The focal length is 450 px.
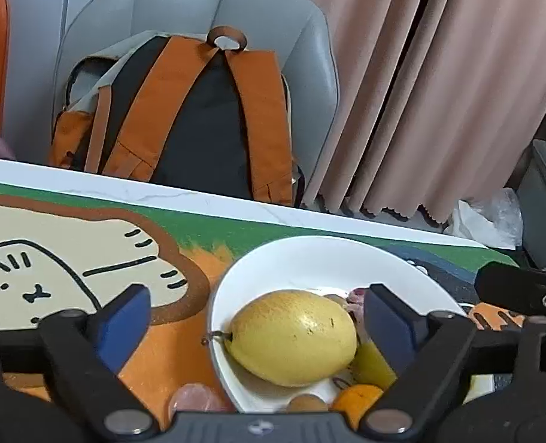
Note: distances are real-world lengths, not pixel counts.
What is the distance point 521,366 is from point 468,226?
77.04 inches

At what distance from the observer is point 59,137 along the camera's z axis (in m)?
0.59

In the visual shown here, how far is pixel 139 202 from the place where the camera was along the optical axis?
0.39 meters

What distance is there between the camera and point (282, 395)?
26.2 centimetres

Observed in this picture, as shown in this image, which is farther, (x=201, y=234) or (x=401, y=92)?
(x=401, y=92)

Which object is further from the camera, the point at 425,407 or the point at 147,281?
the point at 147,281

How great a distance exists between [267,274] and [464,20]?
144.3 cm

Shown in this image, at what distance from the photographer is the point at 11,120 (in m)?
0.88

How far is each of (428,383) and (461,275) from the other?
403 millimetres

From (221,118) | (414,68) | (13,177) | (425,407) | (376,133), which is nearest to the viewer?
(425,407)

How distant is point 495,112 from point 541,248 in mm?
617

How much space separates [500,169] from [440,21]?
834 millimetres

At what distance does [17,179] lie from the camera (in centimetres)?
35.7

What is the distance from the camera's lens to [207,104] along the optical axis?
0.62m

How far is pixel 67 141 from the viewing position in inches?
23.00

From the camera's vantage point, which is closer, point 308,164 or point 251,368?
point 251,368

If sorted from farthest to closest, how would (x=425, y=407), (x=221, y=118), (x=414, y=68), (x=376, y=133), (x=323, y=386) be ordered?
1. (x=376, y=133)
2. (x=414, y=68)
3. (x=221, y=118)
4. (x=323, y=386)
5. (x=425, y=407)

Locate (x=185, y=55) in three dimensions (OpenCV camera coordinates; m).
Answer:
(-0.132, -0.251, 0.634)

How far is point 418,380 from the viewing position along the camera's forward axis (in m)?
0.07

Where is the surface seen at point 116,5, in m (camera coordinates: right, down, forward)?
(-0.258, -0.353, 0.639)

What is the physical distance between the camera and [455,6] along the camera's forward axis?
1.32 metres

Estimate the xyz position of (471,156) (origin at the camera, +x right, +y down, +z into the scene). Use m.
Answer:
(0.860, -0.269, 1.779)

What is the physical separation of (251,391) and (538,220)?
6.166ft
